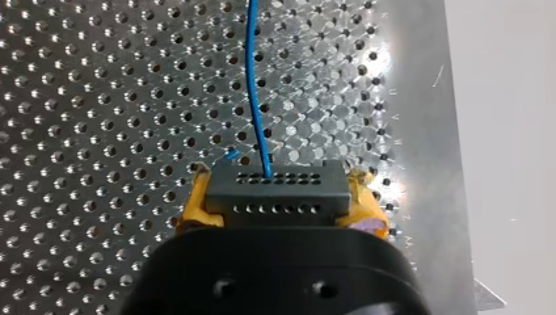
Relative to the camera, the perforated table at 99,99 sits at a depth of 304 millimetres.
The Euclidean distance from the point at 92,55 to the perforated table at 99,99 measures 33 millimetres.
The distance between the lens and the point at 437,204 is 320 millimetres.
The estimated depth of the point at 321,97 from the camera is 312 millimetres.
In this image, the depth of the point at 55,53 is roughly 302 millimetres.
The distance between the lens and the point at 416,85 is 317 millimetres.
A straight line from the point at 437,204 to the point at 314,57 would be 154 millimetres long.
